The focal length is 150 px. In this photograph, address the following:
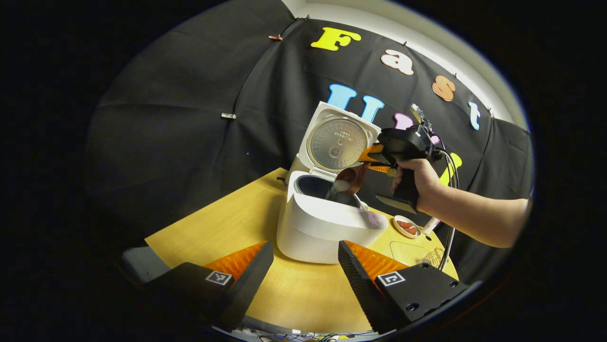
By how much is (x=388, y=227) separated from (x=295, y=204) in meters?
0.633

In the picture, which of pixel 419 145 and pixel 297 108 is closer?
pixel 419 145

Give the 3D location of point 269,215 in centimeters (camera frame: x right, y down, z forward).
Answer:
(-11.0, 15.2, 45.1)

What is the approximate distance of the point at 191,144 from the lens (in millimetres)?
601

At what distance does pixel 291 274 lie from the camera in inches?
10.57

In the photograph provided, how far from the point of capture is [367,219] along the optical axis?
0.272 metres

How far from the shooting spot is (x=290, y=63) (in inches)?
27.37

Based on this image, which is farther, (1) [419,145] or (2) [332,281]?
(2) [332,281]

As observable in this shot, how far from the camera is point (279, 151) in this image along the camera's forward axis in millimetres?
900

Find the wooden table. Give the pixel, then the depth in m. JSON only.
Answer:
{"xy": [223, 223], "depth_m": 0.341}

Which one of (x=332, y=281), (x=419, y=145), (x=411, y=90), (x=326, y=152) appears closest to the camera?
(x=419, y=145)

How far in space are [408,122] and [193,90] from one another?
3.778ft

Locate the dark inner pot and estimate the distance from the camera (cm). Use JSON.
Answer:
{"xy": [317, 187], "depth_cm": 50.3}

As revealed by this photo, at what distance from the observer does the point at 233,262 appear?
93mm

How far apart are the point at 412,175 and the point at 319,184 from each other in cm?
32.4

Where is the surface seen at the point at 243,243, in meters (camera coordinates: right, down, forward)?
(-0.147, 0.192, 0.309)

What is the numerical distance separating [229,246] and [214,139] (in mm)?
699

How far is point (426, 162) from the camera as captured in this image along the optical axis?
18.1 cm

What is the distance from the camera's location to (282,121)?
83.5 centimetres

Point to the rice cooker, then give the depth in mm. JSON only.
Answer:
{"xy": [322, 228], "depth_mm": 249}
